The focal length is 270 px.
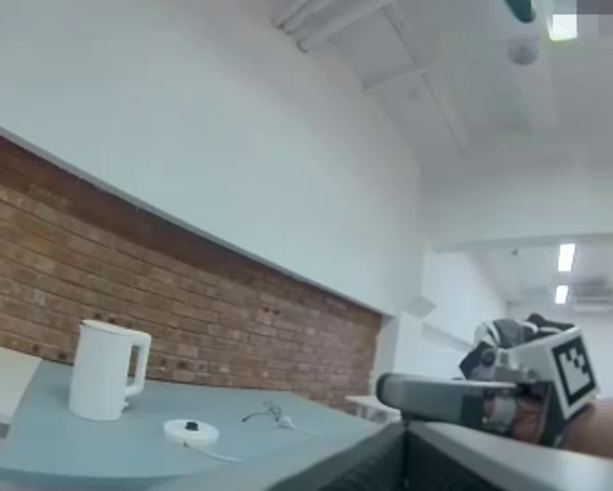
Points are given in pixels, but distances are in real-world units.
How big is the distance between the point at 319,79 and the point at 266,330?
1624 mm

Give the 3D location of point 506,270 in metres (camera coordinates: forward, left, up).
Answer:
(3.780, -3.311, -0.332)

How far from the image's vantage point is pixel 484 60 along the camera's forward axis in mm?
1580

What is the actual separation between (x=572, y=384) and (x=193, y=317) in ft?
4.496

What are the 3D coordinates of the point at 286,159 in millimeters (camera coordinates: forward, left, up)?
(1560, 120, 477)

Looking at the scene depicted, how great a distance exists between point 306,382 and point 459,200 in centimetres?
195.3

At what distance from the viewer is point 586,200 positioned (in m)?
1.385

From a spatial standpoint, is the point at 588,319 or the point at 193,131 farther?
the point at 588,319

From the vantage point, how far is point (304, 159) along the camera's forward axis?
1649 mm

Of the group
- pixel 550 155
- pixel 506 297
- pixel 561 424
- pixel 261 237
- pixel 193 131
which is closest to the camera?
pixel 561 424

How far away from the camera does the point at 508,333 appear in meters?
0.688

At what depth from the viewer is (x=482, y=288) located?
3985mm

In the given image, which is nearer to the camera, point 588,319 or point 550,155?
point 550,155

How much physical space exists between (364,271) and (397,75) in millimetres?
1526

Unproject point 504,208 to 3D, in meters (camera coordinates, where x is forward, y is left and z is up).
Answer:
(1.851, -1.566, 0.360)

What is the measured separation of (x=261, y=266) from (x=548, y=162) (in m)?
2.381

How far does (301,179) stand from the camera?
63.75 inches

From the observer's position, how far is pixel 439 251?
90.16 inches

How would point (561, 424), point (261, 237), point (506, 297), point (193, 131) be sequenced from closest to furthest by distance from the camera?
1. point (561, 424)
2. point (193, 131)
3. point (261, 237)
4. point (506, 297)

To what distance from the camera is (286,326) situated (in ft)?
5.232

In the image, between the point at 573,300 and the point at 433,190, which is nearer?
the point at 433,190

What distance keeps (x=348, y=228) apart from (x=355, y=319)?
2.295 feet

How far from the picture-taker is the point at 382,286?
205.2 cm
